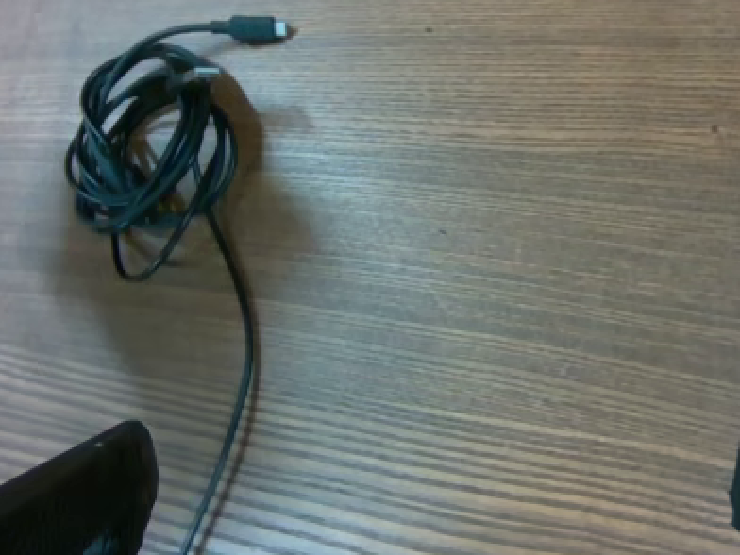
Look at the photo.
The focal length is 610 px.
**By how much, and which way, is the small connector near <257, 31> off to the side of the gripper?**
10.5 cm left

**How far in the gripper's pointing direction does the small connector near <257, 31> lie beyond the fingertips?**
26.3 cm

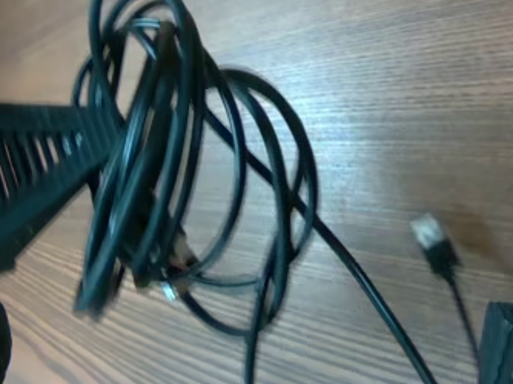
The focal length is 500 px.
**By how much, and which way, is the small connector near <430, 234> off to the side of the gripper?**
9.3 cm right

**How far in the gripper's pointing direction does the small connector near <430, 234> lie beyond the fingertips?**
14.8 cm

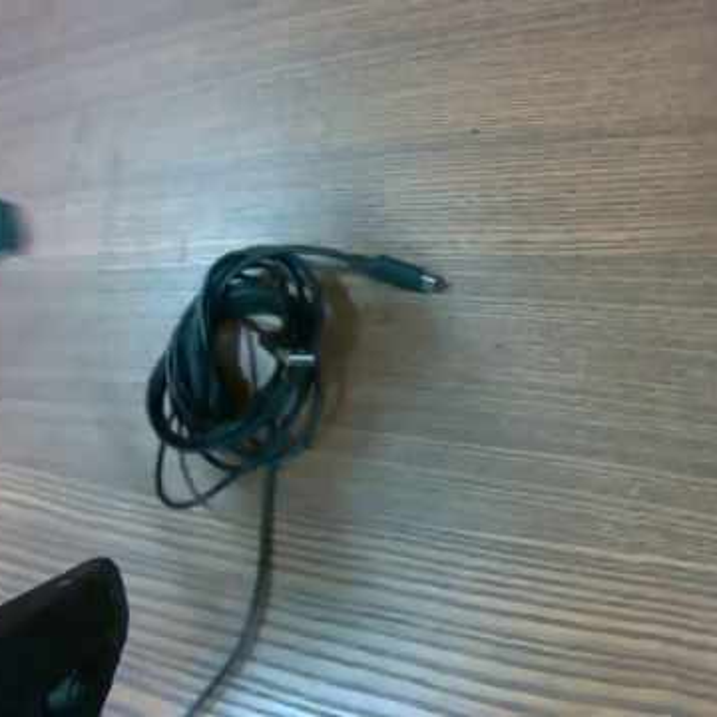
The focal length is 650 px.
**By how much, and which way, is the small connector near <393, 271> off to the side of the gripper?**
2.4 cm left

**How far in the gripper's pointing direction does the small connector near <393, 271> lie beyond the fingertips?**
21.8 cm

